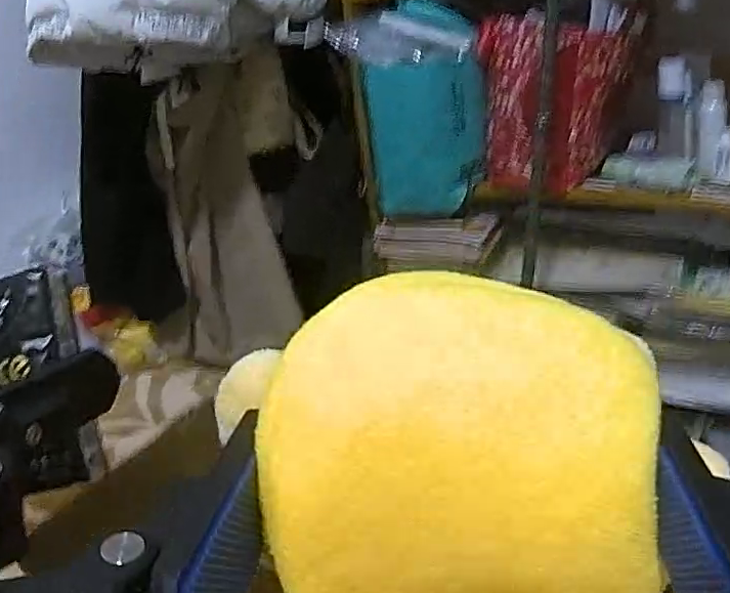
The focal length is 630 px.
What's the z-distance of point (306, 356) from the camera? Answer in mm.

Looks like 111 millimetres.

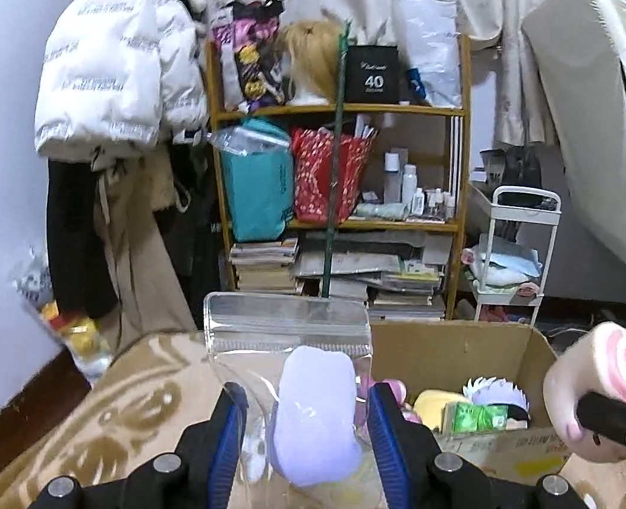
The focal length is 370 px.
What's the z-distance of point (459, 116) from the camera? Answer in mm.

Looks like 869 millimetres.

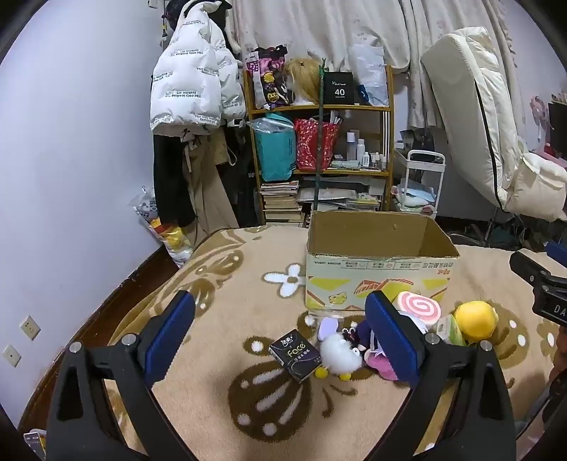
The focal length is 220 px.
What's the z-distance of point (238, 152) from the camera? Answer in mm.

Looks like 1182 millimetres.

